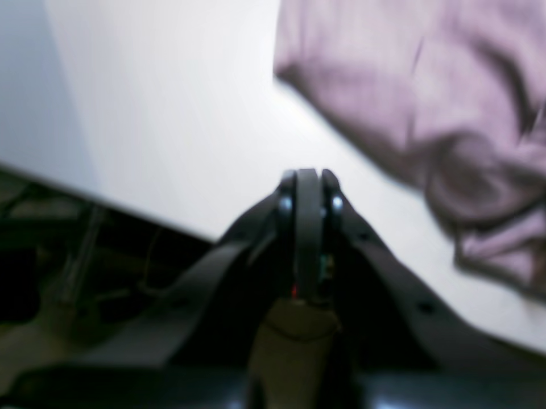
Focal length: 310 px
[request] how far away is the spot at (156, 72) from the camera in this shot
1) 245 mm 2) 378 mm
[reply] 1
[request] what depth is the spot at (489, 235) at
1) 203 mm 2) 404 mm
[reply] 1
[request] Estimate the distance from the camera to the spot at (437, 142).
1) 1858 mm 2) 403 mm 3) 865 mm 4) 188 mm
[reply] 4
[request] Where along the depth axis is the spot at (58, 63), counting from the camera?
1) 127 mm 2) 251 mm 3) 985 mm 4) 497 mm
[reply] 2
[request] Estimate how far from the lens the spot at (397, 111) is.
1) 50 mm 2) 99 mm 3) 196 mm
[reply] 3
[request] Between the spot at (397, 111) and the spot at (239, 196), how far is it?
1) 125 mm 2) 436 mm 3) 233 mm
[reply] 1
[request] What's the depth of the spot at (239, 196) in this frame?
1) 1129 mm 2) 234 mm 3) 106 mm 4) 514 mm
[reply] 2
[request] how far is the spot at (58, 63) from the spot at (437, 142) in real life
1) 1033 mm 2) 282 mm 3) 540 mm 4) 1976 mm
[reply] 2
